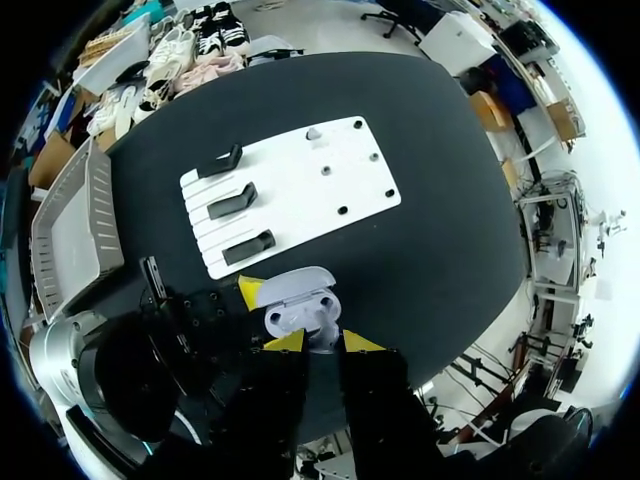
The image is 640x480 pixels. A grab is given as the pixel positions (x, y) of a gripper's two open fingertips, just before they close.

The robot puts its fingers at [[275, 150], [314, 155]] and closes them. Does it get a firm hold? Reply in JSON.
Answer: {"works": false, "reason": "misses"}

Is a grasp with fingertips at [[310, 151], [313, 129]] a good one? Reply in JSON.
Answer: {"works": true}

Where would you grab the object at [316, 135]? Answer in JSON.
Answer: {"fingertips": [[290, 142], [332, 137]]}

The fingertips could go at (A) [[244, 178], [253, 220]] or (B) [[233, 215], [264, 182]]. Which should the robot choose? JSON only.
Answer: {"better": "A", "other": "slips"}

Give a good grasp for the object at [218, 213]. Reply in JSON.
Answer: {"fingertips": [[230, 191], [240, 220]]}

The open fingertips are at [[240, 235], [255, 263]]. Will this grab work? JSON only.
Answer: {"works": true}

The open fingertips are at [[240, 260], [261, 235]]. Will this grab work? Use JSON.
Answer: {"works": false, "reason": "too_narrow"}

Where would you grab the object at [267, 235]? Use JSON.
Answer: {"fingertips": [[244, 232], [257, 263]]}

